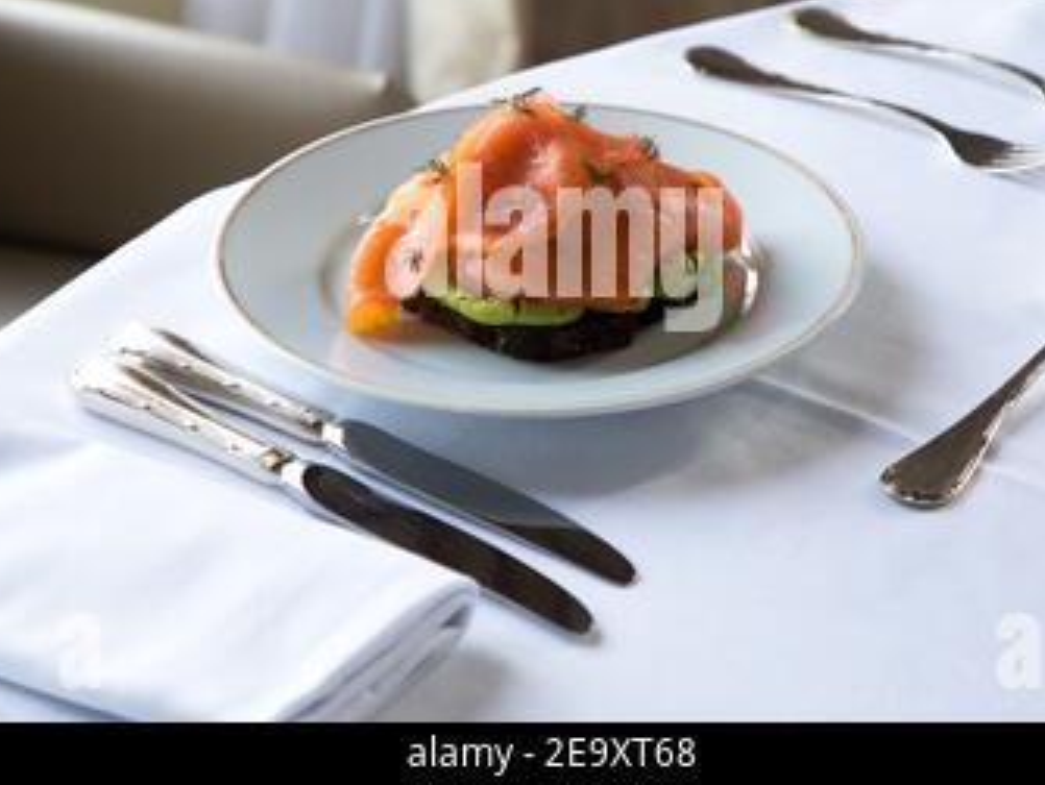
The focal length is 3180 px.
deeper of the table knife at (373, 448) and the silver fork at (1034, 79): The silver fork.
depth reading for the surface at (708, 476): 106.4 cm.
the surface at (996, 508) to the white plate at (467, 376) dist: 18.6 cm.
